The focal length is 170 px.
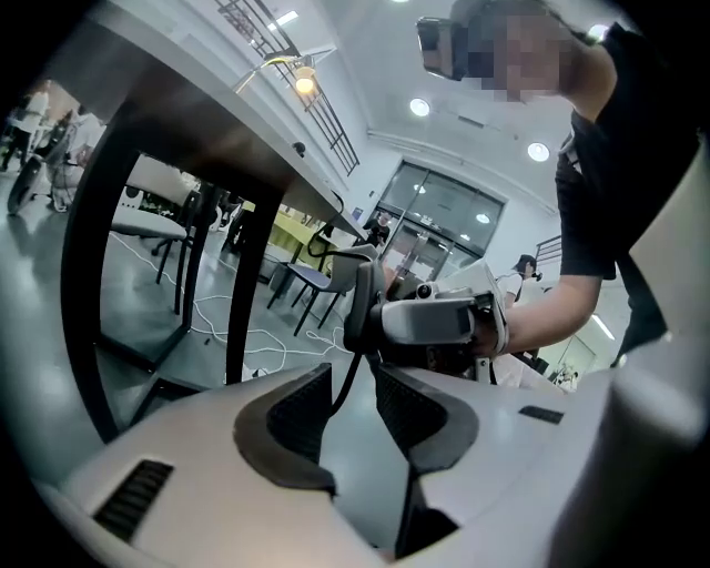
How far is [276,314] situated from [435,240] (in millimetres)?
4477

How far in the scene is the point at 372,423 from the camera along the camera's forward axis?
0.753m

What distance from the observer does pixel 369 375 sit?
3.841 ft

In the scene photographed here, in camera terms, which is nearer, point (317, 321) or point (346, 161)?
point (317, 321)

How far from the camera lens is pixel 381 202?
485.7 cm

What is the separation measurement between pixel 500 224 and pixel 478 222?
62.6 cm

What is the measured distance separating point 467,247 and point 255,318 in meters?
4.997

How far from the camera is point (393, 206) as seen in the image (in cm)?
473.5

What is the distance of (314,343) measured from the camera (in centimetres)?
116.2

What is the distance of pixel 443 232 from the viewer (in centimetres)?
429.1

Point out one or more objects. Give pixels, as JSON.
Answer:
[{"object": "lamp", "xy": [302, 80]}, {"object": "dark table", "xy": [211, 133]}]

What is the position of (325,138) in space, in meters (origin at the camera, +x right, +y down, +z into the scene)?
(-0.734, -3.603, 3.380)

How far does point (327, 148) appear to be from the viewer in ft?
10.972

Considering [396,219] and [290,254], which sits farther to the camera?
[396,219]

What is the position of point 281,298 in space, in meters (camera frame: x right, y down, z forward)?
(-0.709, 0.148, 1.536)

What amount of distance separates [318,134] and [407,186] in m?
2.987

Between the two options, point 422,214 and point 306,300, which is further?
point 422,214

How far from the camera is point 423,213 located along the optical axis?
177.54 inches
